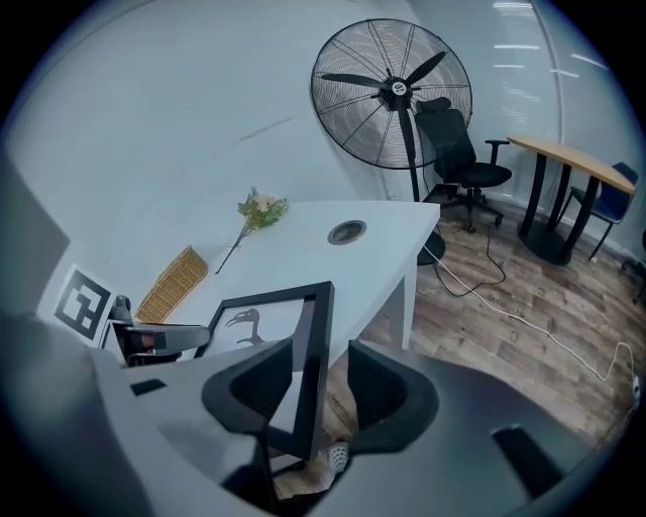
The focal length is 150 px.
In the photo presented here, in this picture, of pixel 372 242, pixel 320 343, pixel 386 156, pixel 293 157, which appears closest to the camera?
pixel 320 343

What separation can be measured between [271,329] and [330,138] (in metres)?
0.838

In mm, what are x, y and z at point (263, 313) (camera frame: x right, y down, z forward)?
(-69, 60, 165)

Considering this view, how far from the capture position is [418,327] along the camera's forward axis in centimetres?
71.5

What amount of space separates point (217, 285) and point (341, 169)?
763 mm

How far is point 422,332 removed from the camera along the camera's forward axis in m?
0.686

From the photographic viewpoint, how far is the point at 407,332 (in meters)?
0.436

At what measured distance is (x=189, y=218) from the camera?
43.0 cm

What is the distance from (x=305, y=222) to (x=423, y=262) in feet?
3.166

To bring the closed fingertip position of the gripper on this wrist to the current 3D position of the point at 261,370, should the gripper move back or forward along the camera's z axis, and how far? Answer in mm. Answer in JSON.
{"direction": "back", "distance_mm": 37}

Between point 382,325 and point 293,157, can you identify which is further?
point 382,325

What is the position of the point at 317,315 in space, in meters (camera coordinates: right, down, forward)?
(-0.006, 0.051, 0.139)

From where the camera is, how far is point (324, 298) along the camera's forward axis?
0.147m

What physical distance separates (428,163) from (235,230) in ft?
3.145

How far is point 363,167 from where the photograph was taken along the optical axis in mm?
804

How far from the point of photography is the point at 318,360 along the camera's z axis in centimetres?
10.9

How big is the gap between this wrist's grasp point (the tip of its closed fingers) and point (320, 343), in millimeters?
25

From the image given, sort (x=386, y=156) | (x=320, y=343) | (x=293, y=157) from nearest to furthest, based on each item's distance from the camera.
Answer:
(x=320, y=343)
(x=293, y=157)
(x=386, y=156)

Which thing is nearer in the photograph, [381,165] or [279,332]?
[279,332]

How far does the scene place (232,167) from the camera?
0.458 metres

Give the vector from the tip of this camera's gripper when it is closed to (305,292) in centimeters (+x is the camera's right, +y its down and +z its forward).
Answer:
(-1.2, -2.1, 4.9)

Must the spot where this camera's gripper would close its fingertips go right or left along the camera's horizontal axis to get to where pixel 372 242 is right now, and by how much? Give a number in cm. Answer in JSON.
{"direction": "right", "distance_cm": 7.3}

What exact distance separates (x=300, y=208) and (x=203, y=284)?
0.371m

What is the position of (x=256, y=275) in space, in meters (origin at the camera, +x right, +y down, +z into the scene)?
(-0.124, 0.024, 0.268)

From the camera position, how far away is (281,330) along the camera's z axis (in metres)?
0.138

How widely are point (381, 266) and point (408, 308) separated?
0.244m

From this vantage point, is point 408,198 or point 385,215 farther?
point 408,198
